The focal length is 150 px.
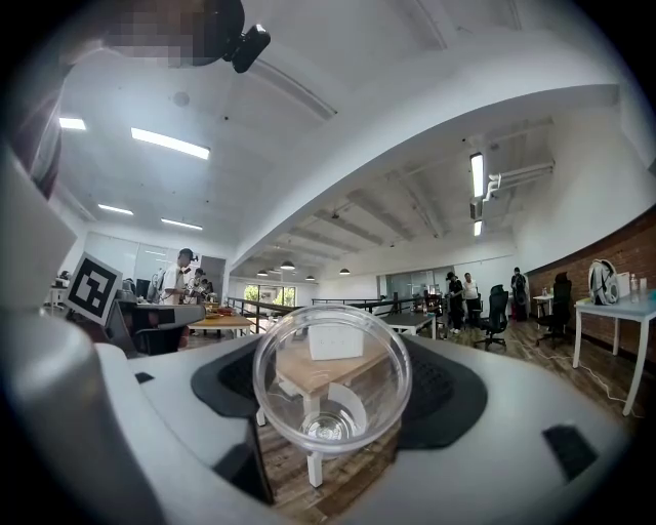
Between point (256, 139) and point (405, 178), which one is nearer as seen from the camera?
point (256, 139)

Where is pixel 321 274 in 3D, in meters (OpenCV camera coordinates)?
(-0.652, 0.698, 8.540)

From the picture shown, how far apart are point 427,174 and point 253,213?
13.659 ft

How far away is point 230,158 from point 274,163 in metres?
0.917

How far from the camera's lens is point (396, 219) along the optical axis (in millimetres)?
4888

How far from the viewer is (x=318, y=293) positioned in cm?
842.7

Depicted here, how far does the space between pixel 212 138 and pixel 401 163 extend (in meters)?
3.129

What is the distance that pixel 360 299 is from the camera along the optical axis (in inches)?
278.74

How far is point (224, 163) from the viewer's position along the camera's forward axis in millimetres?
2534

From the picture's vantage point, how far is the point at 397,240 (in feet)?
21.213

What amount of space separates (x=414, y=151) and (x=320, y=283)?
26.029 ft

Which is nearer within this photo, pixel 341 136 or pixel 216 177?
pixel 341 136

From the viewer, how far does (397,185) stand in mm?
3224

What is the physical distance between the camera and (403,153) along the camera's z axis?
0.972m

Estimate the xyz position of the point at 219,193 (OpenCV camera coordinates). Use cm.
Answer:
(-302.2, -182.5, 343.1)

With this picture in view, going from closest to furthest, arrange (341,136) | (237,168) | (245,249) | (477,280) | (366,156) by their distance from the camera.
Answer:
(366,156), (341,136), (237,168), (245,249), (477,280)

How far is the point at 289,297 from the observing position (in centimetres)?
762.5
